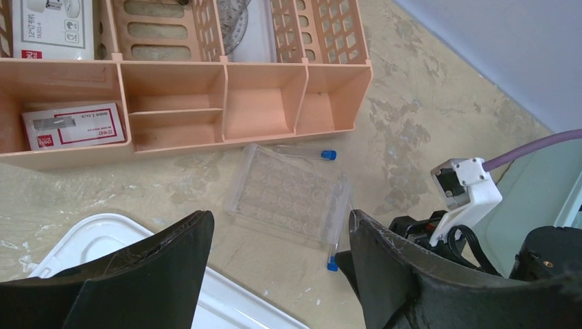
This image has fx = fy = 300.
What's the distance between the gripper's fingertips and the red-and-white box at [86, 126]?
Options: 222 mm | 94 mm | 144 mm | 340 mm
222 mm
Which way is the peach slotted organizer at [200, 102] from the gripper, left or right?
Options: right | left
left
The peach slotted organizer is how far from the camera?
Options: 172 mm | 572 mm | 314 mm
314 mm
